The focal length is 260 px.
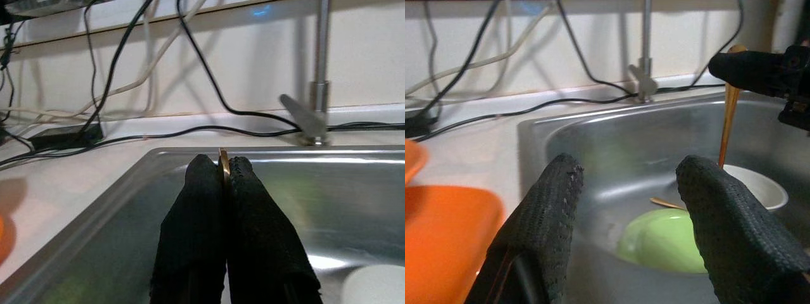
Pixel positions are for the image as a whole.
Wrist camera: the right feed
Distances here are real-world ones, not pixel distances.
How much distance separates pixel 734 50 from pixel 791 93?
0.202ft

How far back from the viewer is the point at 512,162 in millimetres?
331

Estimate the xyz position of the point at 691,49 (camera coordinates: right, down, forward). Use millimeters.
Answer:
(201, -256, 611)

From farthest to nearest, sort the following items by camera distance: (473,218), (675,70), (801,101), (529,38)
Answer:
(675,70), (529,38), (473,218), (801,101)

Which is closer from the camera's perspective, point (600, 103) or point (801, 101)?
point (801, 101)

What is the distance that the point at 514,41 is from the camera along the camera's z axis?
0.480 meters

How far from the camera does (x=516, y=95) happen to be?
0.522 meters

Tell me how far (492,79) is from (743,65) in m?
0.453

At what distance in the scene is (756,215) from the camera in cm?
6.4

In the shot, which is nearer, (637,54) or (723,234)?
(723,234)

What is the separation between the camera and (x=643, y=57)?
1.690 feet

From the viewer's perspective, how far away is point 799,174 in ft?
1.578

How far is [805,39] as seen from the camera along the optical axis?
51.2cm

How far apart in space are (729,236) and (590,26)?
53.5 cm

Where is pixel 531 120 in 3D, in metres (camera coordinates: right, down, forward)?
(-0.142, -0.064, 0.472)

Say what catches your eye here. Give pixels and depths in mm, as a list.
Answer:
- stick-like utensil [667,203]: 524 mm
- faucet [643,66]: 520 mm

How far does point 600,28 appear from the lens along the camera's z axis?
523mm

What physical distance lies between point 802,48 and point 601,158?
37.3cm
